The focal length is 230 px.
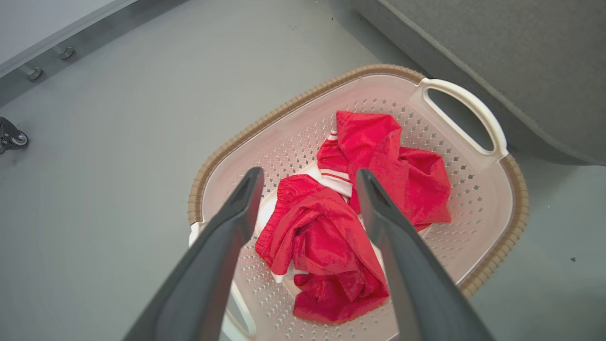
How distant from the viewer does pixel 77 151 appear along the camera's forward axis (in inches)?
17.61

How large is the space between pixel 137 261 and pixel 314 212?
1.025 feet

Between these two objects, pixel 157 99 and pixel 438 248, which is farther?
pixel 157 99

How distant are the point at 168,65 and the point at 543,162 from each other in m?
0.752

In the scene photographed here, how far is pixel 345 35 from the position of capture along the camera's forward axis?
0.503 metres

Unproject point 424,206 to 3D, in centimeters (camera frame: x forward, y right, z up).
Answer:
(28.8, 15.2, -5.3)

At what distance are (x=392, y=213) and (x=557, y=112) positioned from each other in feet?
1.007

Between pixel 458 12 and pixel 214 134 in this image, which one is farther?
pixel 214 134

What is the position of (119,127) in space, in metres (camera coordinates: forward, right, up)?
(0.461, -0.376, 0.074)

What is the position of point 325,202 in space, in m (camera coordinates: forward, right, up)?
(0.274, 0.026, -0.047)

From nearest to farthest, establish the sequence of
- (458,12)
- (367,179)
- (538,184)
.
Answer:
(367,179)
(458,12)
(538,184)

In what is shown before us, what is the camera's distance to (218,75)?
491 millimetres

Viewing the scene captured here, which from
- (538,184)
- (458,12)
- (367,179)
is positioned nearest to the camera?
(367,179)

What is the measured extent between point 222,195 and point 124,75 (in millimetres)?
483

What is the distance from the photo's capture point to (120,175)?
1.386 feet

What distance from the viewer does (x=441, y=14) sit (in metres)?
0.295

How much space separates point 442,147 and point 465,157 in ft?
0.094

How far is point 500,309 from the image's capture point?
0.305 m

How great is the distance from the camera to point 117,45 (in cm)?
55.4

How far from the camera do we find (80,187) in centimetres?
41.9

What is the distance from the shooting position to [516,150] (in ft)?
1.222

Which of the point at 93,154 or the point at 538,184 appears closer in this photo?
the point at 538,184

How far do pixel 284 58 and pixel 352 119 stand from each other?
0.268m
